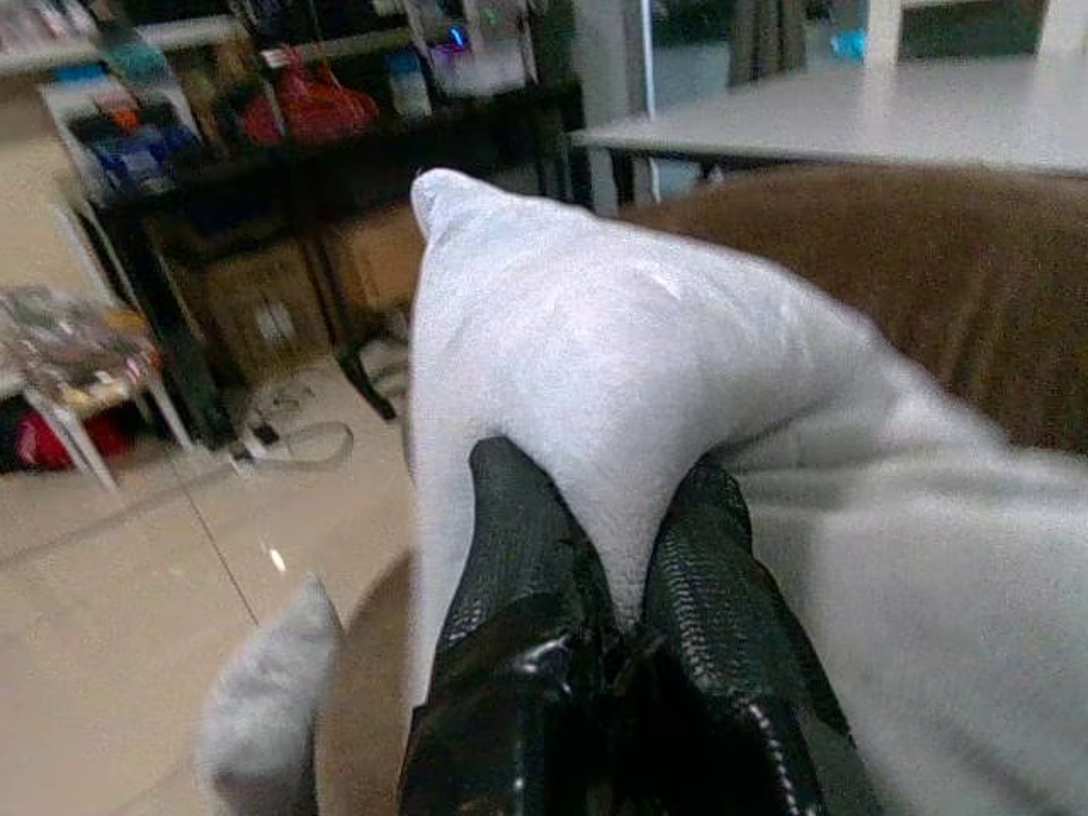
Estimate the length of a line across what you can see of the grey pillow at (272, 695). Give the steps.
Actual span ≈ 10.5 cm
Edge pixels: (215, 687), (318, 702)
Apparent span = √((318 - 215)² + (702 - 687)²) = 104 px
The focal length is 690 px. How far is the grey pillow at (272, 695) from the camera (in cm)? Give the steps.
Distance from the camera = focal length × actual span / apparent span = 690 × 10.5 / 104 = 69.7 cm
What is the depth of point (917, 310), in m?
0.594
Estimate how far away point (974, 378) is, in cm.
55.4
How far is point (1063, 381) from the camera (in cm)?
50.3
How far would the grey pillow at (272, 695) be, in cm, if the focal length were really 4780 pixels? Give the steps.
Distance from the camera = focal length × actual span / apparent span = 4780 × 10.5 / 104 = 482.6 cm
